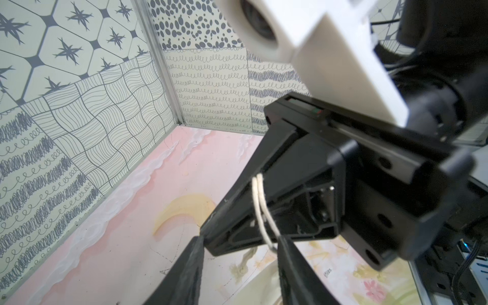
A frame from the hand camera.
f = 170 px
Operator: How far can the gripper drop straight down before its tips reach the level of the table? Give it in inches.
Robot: The tool tip's height over the table is 10.9 in.
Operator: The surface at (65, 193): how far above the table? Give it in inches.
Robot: Measured up from the table, the surface at (65, 193) is at 2.6 in.
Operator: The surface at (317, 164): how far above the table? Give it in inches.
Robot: Measured up from the table, the surface at (317, 164) is at 12.5 in.
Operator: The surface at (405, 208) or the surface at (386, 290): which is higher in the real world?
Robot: The one that's higher is the surface at (405, 208).
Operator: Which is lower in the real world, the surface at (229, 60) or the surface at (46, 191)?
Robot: Of the surface at (229, 60) and the surface at (46, 191), the surface at (46, 191) is lower.
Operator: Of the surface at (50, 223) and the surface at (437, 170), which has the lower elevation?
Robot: Of the surface at (50, 223) and the surface at (437, 170), the surface at (50, 223) is lower.
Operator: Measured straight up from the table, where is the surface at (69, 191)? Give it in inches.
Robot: The surface at (69, 191) is 2.5 in above the table.
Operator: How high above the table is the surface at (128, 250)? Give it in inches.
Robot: The surface at (128, 250) is 0.0 in above the table.
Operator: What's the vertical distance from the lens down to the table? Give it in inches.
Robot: The lens's height over the table is 14.8 in.
